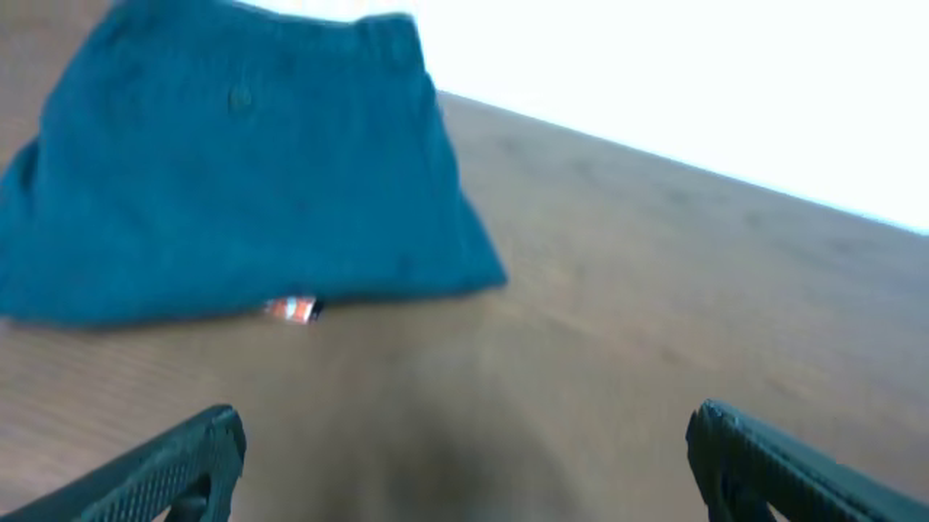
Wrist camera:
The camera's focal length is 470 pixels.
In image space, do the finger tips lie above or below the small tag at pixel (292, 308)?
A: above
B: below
B
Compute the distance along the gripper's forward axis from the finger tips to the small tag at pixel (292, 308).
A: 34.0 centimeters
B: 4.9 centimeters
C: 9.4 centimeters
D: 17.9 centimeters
D
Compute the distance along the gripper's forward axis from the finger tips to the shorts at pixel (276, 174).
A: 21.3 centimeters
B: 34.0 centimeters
A
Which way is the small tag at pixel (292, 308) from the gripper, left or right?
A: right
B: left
B
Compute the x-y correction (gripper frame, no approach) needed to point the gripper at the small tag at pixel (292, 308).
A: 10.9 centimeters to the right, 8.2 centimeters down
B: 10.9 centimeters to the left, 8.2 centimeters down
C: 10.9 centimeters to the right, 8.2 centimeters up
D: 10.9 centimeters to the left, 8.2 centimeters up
B
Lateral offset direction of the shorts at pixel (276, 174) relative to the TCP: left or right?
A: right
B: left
B
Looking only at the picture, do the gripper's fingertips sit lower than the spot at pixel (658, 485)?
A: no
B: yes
A
